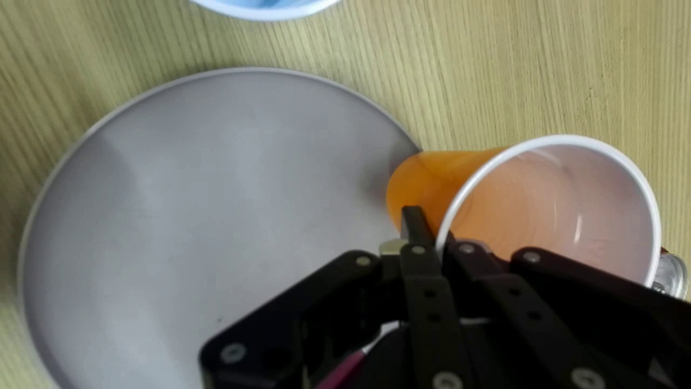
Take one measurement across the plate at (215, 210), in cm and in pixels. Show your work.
Physical size ~ 23.8 cm
Edge pixels: (36, 343), (355, 94)
Apparent size = sqrt((355 - 36)**2 + (343 - 94)**2) = 405 px
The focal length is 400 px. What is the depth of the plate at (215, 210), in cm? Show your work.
Depth = focal length * physical size / apparent size = 400 * 23.8 / 405 = 23.5 cm
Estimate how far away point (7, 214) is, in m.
0.21
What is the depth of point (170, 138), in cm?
22.6
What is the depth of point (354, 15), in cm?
24.3
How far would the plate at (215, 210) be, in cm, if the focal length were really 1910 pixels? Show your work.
Depth = focal length * physical size / apparent size = 1910 * 23.8 / 405 = 112.2 cm
